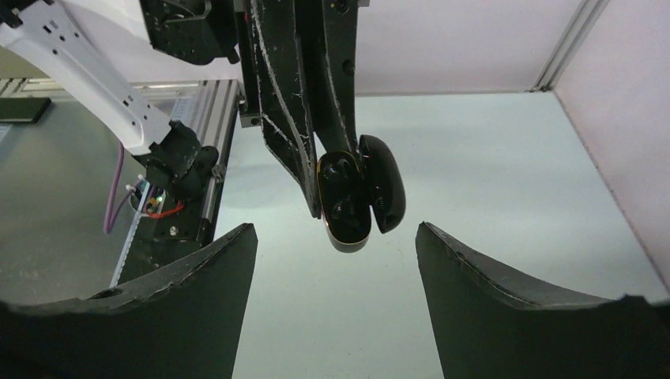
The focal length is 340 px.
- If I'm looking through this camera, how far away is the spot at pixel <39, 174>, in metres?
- 0.648 m
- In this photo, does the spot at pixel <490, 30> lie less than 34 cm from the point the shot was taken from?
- no
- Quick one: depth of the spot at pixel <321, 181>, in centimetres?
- 17.2 cm
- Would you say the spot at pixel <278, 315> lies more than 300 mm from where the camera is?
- yes
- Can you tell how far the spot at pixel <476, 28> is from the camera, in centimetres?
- 69.7 cm
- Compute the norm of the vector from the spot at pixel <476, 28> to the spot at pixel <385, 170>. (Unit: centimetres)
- 68.2 cm
